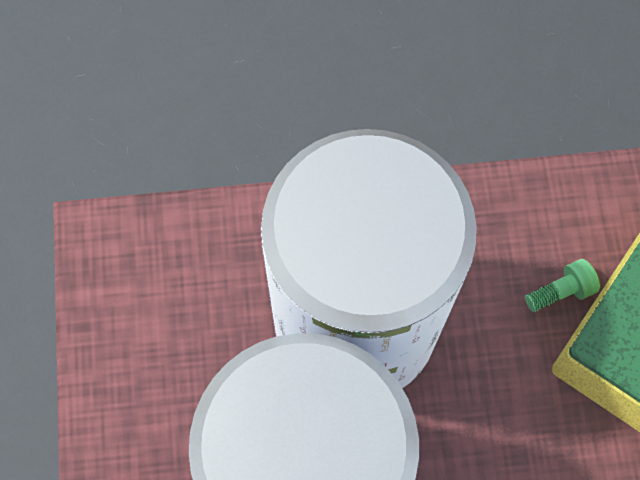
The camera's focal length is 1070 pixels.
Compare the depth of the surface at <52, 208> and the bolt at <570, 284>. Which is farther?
The surface at <52, 208>.
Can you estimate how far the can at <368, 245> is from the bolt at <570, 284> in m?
0.142 m.
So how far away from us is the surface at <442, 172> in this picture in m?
0.329 m.
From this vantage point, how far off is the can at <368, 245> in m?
0.321 m.
